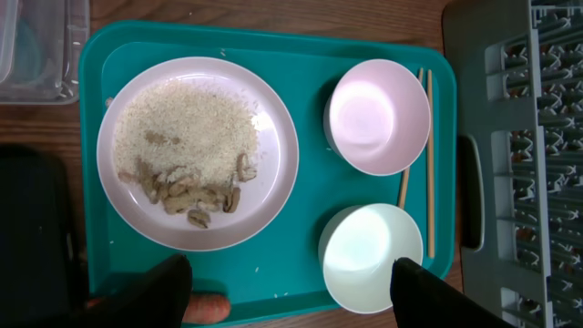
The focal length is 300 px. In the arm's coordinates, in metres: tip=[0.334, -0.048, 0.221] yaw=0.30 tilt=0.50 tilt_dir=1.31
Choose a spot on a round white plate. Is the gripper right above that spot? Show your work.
Round white plate: at (266, 191)
Spot straight below the gripper: (232, 191)
Gap right in the picture ≈ 0.036 m
Gap up in the picture ≈ -0.003 m
Picture right, in the arm's axes = (cos(yaw), sin(yaw)) = (cos(0.30), sin(0.30)) = (0.955, 0.296)
Picture up, in the arm's axes = (-sin(yaw), cos(yaw)) = (-0.296, 0.955)
Move = gap right · picture right + gap up · picture up = 0.036 · (0.955, 0.296) + (-0.003) · (-0.296, 0.955) = (0.035, 0.008) m
Target = tip + move = (0.334, -0.048) + (0.035, 0.008) = (0.369, -0.040) m
Distance to move = √(0.035² + 0.008²) = 0.036 m
Lined up (within 0.02 m)? 0.036 ≥ 0.02, so no
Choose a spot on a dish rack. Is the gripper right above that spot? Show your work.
Dish rack: at (513, 39)
Spot straight below the gripper: (232, 191)
Gap right in the picture ≈ 0.275 m
Gap up in the picture ≈ 0.158 m
Picture right, in the arm's axes = (cos(yaw), sin(yaw)) = (cos(0.30), sin(0.30)) = (0.955, 0.296)
Picture up, in the arm's axes = (-sin(yaw), cos(yaw)) = (-0.296, 0.955)
Move = gap right · picture right + gap up · picture up = 0.275 · (0.955, 0.296) + 0.158 · (-0.296, 0.955) = (0.216, 0.232) m
Target = tip + move = (0.334, -0.048) + (0.216, 0.232) = (0.550, 0.184) m
Distance to move = √(0.216² + 0.232²) = 0.317 m
Lined up (within 0.02 m)? 0.317 ≥ 0.02, so no
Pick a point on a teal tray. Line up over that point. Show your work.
Teal tray: at (301, 63)
Spot straight below the gripper: (232, 191)
Gap right in the picture ≈ 0.074 m
Gap up in the picture ≈ 0.137 m
Picture right, in the arm's axes = (cos(yaw), sin(yaw)) = (cos(0.30), sin(0.30)) = (0.955, 0.296)
Picture up, in the arm's axes = (-sin(yaw), cos(yaw)) = (-0.296, 0.955)
Move = gap right · picture right + gap up · picture up = 0.074 · (0.955, 0.296) + 0.137 · (-0.296, 0.955) = (0.030, 0.153) m
Target = tip + move = (0.334, -0.048) + (0.030, 0.153) = (0.364, 0.105) m
Distance to move = √(0.030² + 0.153²) = 0.156 m
Lined up to begin with (within 0.02 m)? 0.156 ≥ 0.02, so no
